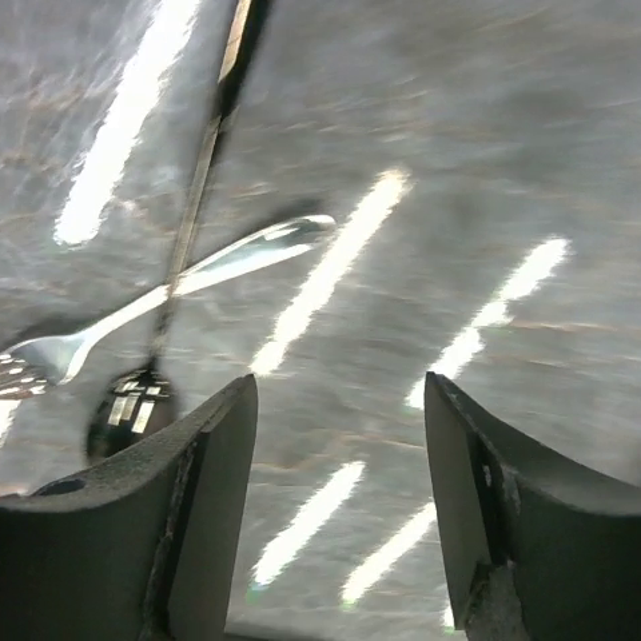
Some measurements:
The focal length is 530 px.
Determine how far the end effector tips are from the silver fork. [cm]
=> 14.3
